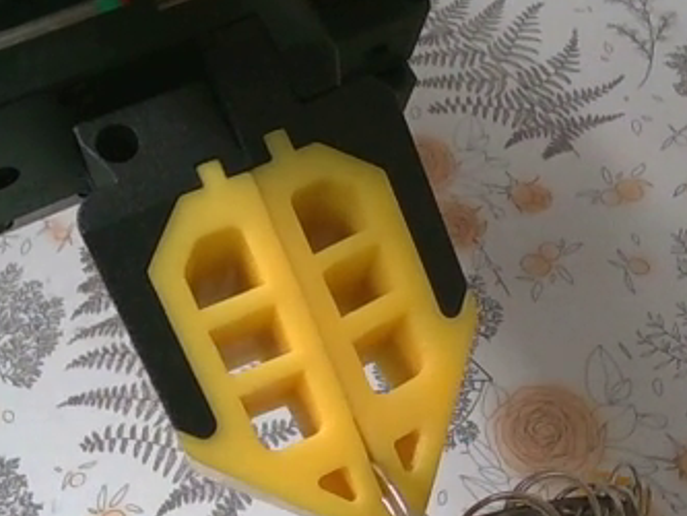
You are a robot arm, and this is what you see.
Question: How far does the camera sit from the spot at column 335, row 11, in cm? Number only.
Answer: 15.4

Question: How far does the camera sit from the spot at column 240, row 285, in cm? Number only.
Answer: 13.3

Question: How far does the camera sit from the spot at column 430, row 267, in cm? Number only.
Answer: 12.9

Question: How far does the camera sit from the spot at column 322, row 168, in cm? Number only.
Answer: 12.4

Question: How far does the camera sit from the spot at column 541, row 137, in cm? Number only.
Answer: 39.5

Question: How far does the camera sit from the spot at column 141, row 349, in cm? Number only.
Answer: 11.5

